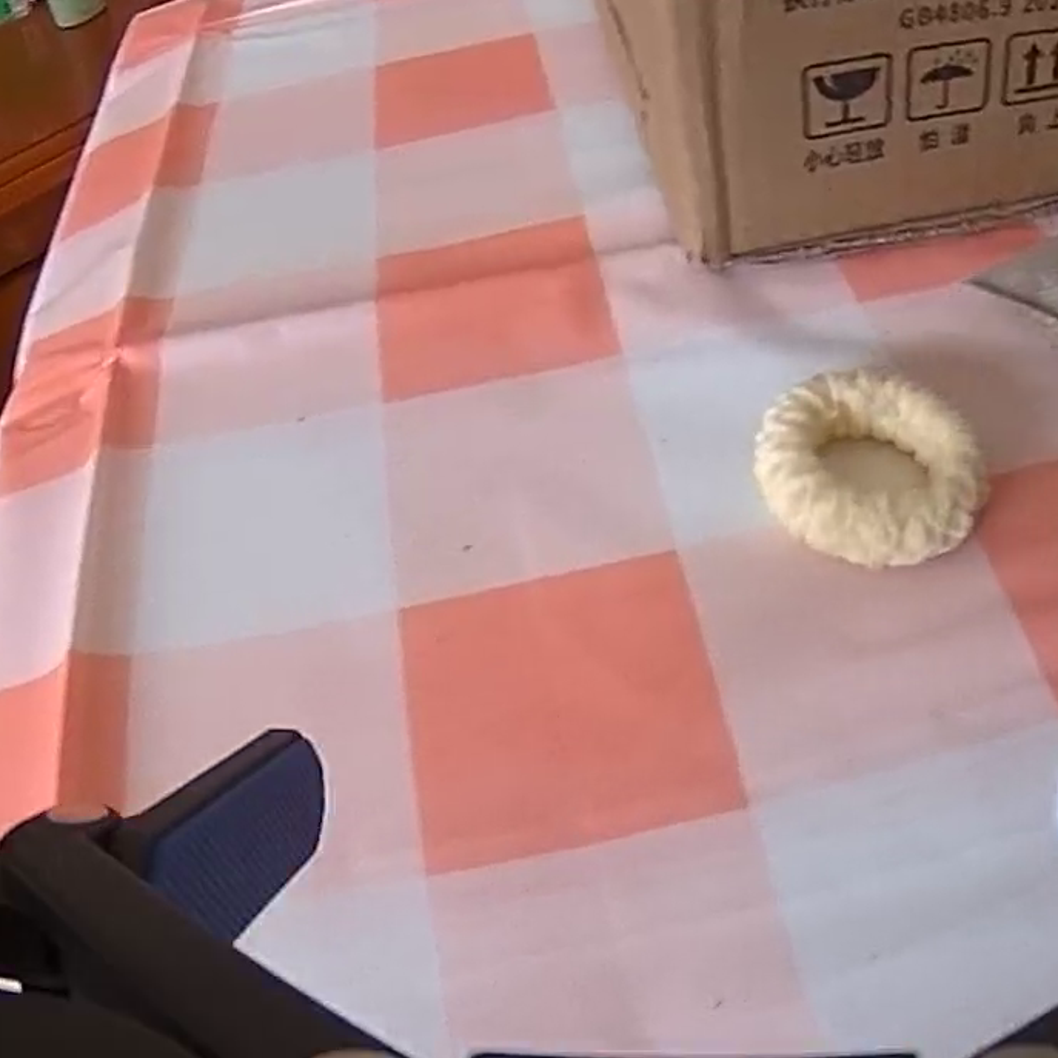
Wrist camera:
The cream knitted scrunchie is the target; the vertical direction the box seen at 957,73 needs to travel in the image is down.
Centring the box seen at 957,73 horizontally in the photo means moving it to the left.
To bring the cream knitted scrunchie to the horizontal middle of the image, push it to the left.
